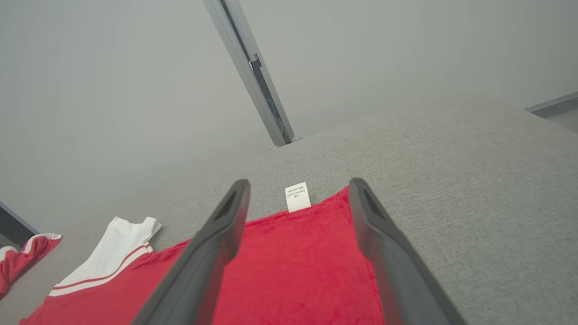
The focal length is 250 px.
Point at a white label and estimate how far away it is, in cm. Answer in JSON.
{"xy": [297, 197], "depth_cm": 26.7}
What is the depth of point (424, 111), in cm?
37.8
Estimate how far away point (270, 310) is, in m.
0.194
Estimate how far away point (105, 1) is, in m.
0.551
